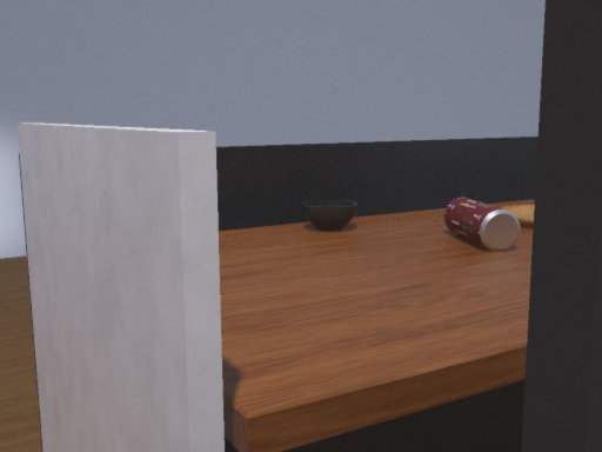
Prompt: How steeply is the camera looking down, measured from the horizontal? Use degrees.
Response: 10

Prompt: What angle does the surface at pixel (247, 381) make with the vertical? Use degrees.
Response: 90

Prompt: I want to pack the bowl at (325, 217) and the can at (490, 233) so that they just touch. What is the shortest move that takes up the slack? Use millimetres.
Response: 127

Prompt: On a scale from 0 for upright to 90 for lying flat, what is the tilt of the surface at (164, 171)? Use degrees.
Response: 0

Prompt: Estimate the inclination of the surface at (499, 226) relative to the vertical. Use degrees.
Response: 0

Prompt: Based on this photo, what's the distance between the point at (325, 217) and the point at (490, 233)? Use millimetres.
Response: 241

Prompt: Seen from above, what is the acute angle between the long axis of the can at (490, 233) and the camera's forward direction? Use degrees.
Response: 8

